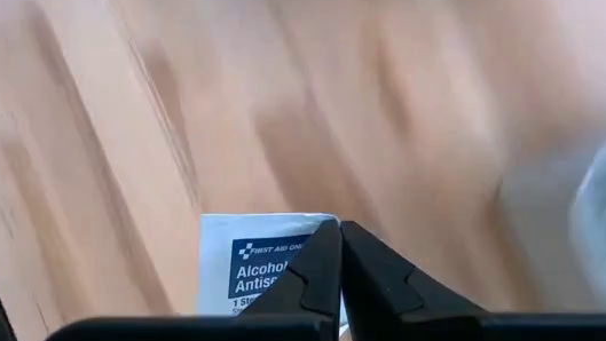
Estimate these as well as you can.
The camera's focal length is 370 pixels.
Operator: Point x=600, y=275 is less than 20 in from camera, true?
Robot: yes
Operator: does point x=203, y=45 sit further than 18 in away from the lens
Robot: no
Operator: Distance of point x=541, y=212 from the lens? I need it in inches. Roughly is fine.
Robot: 9 in
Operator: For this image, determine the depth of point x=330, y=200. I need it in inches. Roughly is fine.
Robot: 9 in
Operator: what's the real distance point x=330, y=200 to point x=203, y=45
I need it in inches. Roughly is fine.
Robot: 5 in
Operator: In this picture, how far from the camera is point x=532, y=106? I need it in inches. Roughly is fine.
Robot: 9 in
